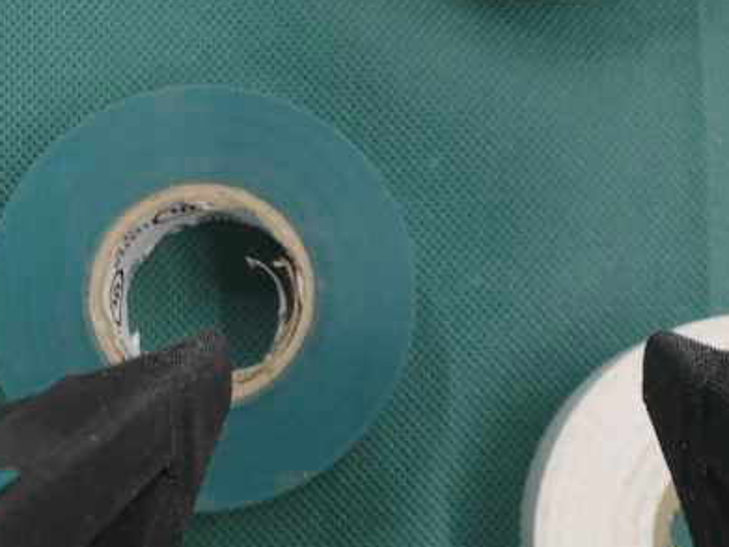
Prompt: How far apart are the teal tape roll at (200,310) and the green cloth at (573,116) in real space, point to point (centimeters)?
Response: 7.8 cm.

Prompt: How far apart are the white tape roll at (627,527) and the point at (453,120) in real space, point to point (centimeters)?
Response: 8.0 cm.

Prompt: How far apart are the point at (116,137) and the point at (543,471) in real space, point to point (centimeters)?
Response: 9.3 cm.

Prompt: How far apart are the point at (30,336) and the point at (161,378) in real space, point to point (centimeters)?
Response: 7.3 cm.

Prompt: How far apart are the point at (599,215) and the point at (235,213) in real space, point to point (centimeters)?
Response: 6.7 cm.

